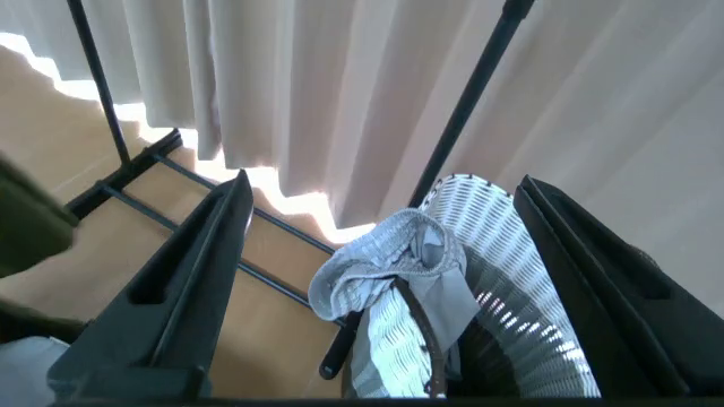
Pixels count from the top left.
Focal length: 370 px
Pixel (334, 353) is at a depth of 30.5 in.
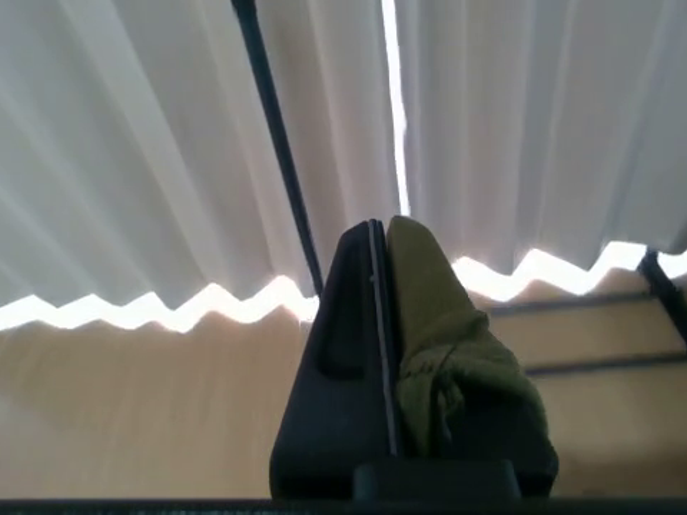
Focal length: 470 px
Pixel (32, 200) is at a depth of 37.4 in.
